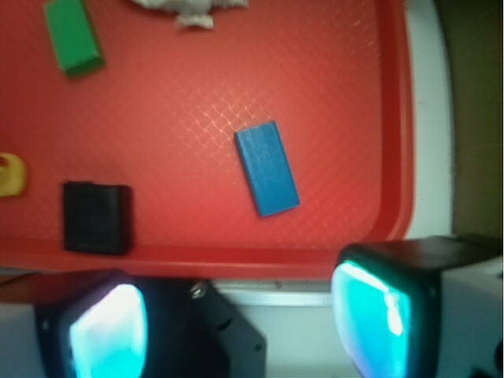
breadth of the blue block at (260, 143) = 0.03m
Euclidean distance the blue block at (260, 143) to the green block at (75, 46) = 0.16m
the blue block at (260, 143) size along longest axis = 0.06m
